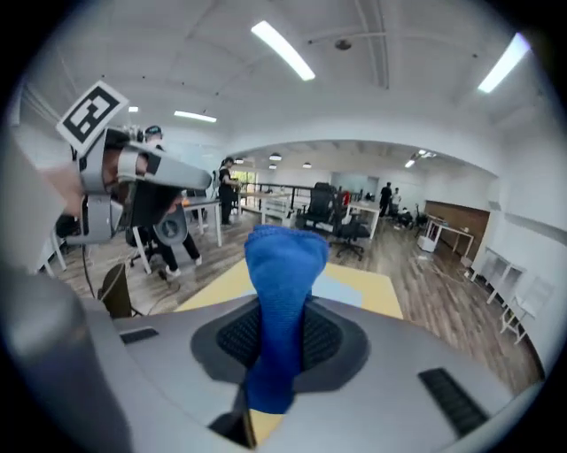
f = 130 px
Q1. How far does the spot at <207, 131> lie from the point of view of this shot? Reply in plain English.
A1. The depth is 11.7ft.

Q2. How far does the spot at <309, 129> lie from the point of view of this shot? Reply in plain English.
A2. The depth is 9.2ft.

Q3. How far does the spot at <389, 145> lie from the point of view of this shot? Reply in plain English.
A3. The depth is 7.0ft.

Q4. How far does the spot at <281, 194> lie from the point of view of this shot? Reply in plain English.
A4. The depth is 10.3ft.

